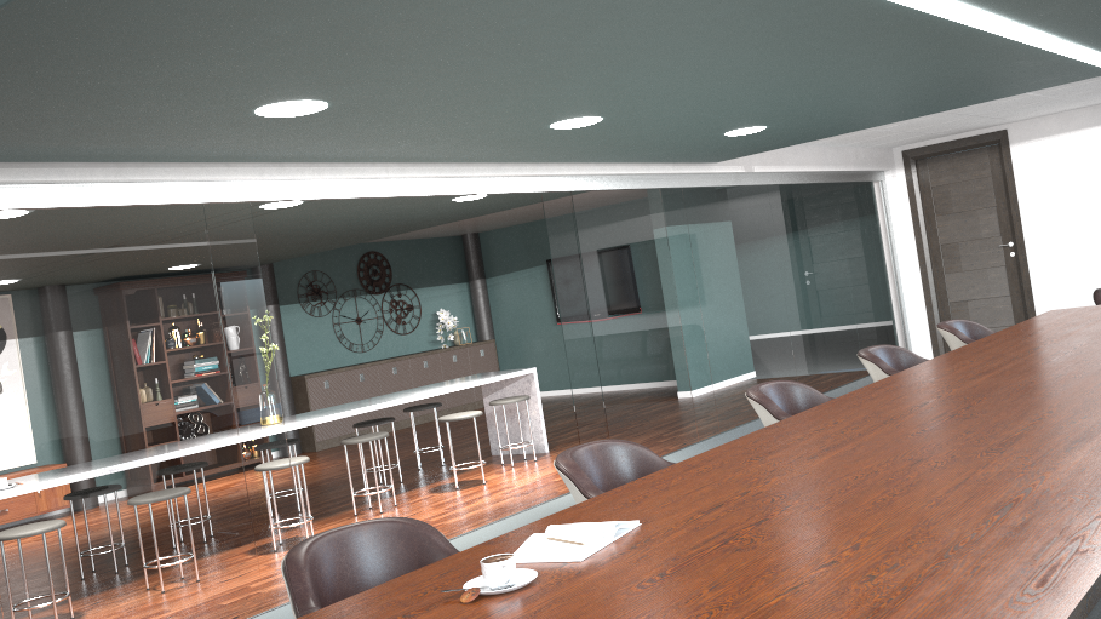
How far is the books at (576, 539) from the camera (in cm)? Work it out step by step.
Opposite edges: (514, 558), (640, 523)
Actual size: about 28.7 cm
Size in pixels = sqrt((640 - 514)^2 + (558 - 523)^2) = 131 px
Focal length: about 1070 px
Distance = focal length * actual size / size in pixels = 1070 * 28.7 / 131 = 234.4 cm
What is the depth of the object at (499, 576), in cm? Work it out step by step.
Opposite edges: (462, 589), (537, 574)
Actual size: about 15.0 cm
Size in pixels = sqrt((537 - 462)^2 + (589 - 574)^2) = 76 px
Distance = focal length * actual size / size in pixels = 1070 * 15.0 / 76 = 211.2 cm
